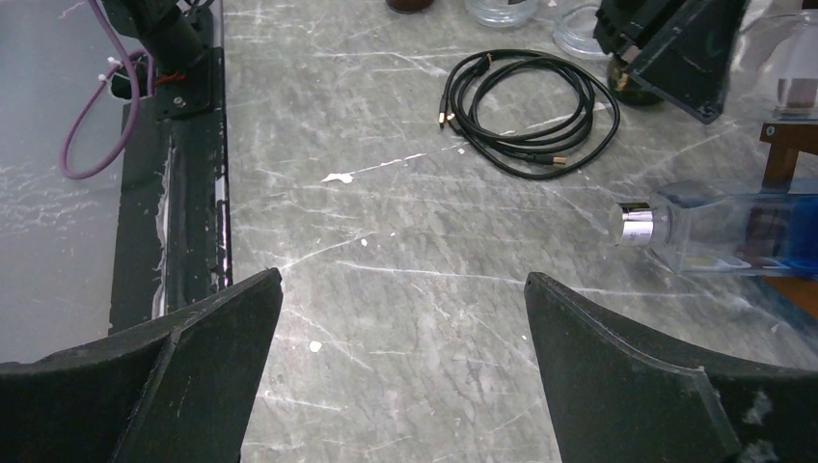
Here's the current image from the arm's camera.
**Horizontally in the image, which side of the gripper is the silver cap seen at (632, 214) on?**
Right.

**Quick check: does the bottle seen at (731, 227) need to move right to match the stationary gripper's horizontal position? (yes/no)**
No.

